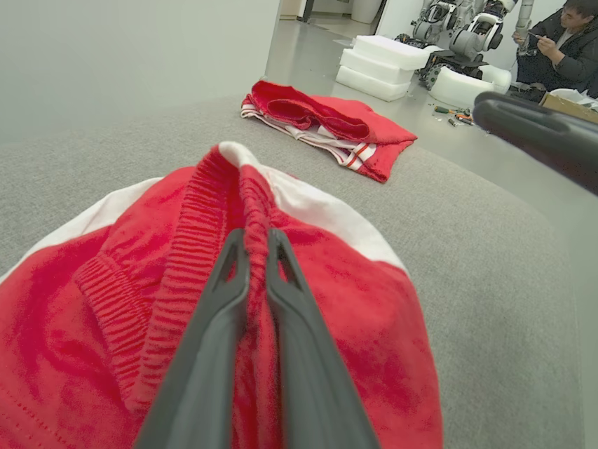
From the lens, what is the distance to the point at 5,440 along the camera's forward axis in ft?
0.332

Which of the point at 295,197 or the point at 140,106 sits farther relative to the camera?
the point at 140,106

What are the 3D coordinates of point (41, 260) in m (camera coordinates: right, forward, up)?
(-0.121, 0.144, -0.017)

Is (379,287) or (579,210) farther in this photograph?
(579,210)

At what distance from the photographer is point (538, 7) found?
269.4cm

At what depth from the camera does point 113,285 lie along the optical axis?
12.4 cm

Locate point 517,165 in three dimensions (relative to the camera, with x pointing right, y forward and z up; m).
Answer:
(1.055, 1.806, 0.286)

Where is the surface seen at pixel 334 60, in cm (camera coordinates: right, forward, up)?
(27.2, 271.9, 128.6)

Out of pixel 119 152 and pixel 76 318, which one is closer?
pixel 76 318

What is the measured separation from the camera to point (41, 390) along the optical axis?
11.5 centimetres

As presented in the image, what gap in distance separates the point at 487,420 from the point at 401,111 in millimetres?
2059

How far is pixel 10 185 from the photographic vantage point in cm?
21.2

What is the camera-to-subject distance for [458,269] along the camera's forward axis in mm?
294

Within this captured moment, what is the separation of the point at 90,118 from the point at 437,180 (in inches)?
24.64

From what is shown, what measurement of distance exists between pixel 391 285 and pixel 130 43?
72.0cm

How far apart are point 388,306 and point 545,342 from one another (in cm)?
22.2

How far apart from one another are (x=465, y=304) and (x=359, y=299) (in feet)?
0.595

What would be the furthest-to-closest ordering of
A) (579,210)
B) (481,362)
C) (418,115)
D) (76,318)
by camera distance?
(418,115)
(579,210)
(481,362)
(76,318)

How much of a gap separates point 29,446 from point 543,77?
3.315 m

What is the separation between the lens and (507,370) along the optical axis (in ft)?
0.759

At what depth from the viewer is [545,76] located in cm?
263.0

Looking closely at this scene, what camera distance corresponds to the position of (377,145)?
408mm

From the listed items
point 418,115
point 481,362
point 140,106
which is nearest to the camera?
point 481,362
